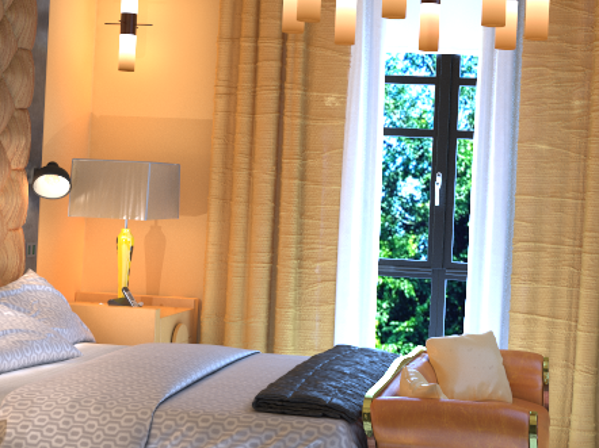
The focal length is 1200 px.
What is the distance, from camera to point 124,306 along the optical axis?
624cm

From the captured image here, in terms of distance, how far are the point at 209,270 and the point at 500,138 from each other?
1.73m

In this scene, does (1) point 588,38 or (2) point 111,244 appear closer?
(1) point 588,38

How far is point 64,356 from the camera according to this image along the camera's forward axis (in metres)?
5.29

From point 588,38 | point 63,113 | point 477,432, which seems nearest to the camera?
point 477,432

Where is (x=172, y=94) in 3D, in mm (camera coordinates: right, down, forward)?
(-710, -736, 6850)

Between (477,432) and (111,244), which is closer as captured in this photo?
(477,432)

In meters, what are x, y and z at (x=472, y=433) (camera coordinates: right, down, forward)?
(0.60, 0.73, 4.15)

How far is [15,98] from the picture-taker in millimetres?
5913

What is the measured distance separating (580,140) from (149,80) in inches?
96.3

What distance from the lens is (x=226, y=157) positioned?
21.7ft

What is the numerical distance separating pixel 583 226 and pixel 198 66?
232 centimetres

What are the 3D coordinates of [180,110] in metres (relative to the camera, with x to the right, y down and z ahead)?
(-0.66, -0.64, 6.84)

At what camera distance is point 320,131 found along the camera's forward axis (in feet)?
21.3

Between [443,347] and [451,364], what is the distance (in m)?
0.09

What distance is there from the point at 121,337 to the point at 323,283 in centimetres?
110

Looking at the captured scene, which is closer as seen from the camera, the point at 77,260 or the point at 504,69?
the point at 504,69

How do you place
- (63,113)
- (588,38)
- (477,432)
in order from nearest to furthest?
(477,432)
(588,38)
(63,113)

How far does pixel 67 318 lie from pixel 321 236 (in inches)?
57.6

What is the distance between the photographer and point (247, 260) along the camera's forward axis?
6.57 m

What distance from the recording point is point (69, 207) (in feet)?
20.5

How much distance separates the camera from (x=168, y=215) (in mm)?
6479

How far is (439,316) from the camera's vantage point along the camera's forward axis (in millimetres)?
6786
